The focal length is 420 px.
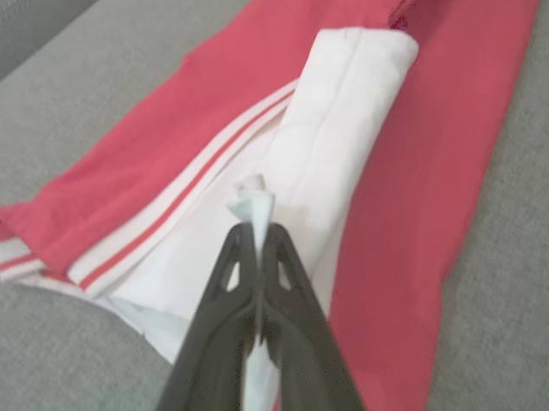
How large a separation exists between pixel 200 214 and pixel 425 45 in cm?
14.9

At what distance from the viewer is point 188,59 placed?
202mm

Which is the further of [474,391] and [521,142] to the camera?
[521,142]

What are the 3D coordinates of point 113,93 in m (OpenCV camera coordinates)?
(-0.090, -0.063, 0.232)

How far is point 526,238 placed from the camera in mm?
174

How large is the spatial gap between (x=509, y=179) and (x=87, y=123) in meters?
0.209

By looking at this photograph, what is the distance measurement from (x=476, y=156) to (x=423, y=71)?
5.2 cm

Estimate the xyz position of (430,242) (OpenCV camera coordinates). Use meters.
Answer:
(0.061, 0.014, 0.166)

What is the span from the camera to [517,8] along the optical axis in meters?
0.232

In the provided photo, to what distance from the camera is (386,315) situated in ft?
0.502

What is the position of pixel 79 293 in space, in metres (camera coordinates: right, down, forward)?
(-0.081, 0.037, 0.170)

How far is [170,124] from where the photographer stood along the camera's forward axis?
0.613 ft

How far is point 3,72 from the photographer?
37.0cm

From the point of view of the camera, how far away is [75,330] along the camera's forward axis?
0.537 feet

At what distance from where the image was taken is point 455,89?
0.666ft

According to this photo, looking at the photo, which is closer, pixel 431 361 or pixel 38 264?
pixel 431 361

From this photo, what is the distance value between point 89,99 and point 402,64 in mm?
169

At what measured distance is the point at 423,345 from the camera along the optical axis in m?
0.149

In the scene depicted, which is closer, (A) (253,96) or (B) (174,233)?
(B) (174,233)

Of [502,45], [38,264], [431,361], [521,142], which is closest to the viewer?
[431,361]

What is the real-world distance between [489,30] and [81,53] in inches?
9.42

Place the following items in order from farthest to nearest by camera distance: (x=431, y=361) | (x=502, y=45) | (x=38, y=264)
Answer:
(x=502, y=45) → (x=38, y=264) → (x=431, y=361)

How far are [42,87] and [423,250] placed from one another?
233 mm
